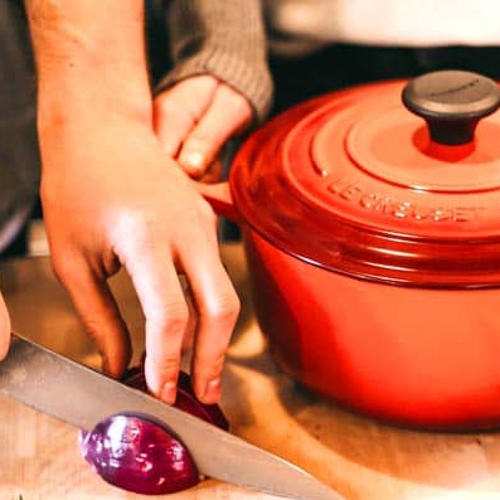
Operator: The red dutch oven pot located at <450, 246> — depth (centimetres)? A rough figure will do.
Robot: 85
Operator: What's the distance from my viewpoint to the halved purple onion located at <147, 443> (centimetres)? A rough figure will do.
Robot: 87
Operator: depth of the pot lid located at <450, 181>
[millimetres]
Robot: 880
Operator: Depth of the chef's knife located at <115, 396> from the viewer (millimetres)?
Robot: 873
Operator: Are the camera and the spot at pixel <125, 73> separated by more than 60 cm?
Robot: yes
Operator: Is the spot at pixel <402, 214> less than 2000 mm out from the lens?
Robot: yes
